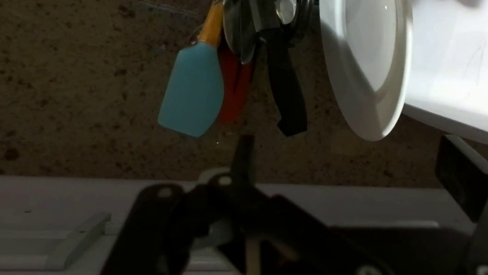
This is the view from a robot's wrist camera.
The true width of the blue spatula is 47 millimeters.
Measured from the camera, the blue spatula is 333 millimeters away.
